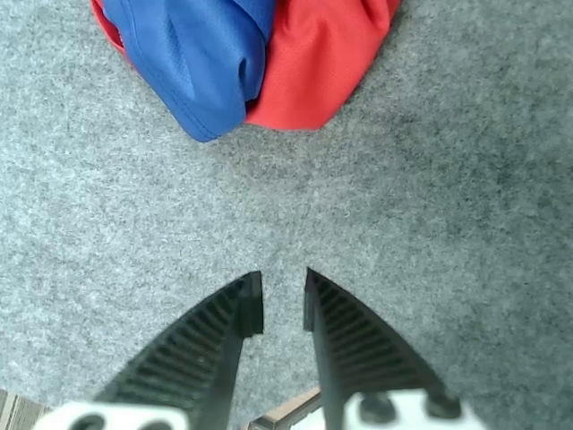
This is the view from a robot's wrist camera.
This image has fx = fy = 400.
(1) How far is it from the point at (321, 238) over to the red shirt at (318, 58)?
a) 10 cm
b) 22 cm
c) 14 cm
Solution: a)
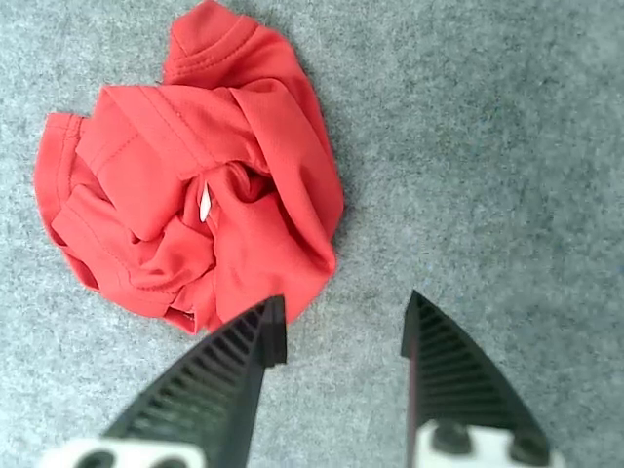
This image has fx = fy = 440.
(2) How far is it from the point at (373, 228) over to the point at (331, 146)? A rough figure will do.
Solution: 5 cm
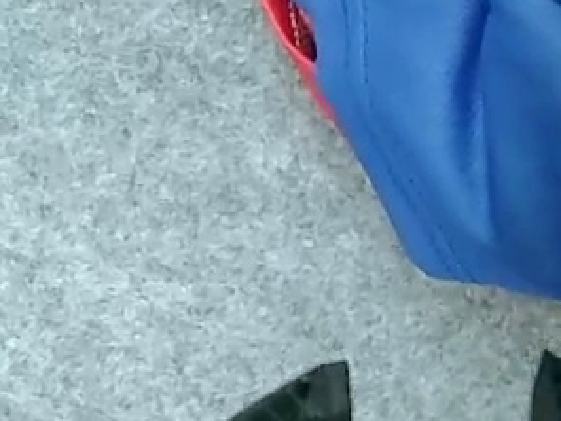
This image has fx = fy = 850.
(3) How far is it from the point at (410, 255) over to the blue shirt at (556, 35)?
a) 4 cm
b) 2 cm
c) 8 cm
d) 16 cm
Solution: c)
